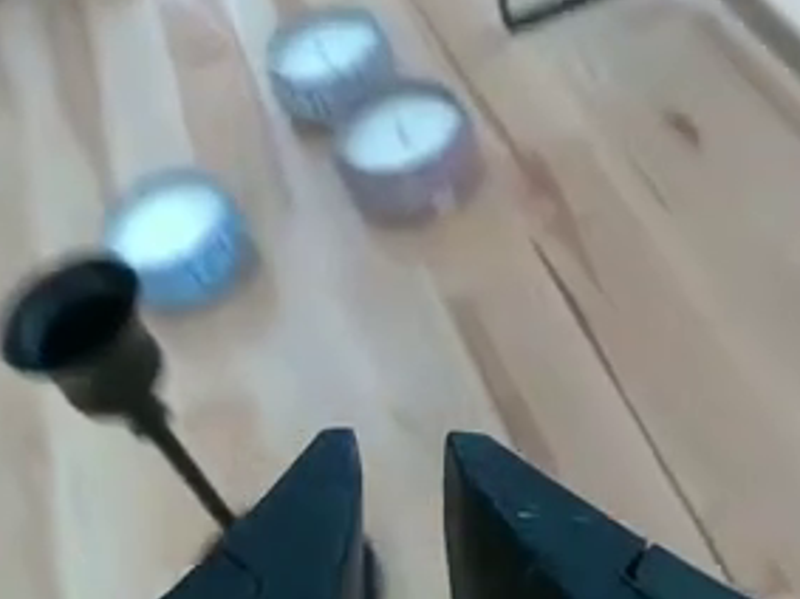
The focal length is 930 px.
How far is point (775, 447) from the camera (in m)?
0.308
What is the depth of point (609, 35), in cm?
44.9
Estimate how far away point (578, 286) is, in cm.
36.7
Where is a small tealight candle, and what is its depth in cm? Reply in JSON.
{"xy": [326, 49], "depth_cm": 44.6}
